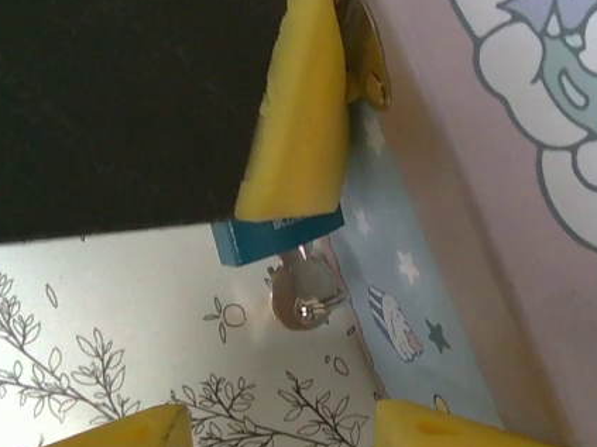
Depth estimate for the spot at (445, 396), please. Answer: Roughly 4.3 inches
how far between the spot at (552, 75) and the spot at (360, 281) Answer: Roughly 2.7 inches
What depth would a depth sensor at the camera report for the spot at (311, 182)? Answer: Roughly 2.9 inches
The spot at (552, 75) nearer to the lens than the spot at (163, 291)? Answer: Yes
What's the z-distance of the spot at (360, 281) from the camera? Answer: Roughly 5.2 inches
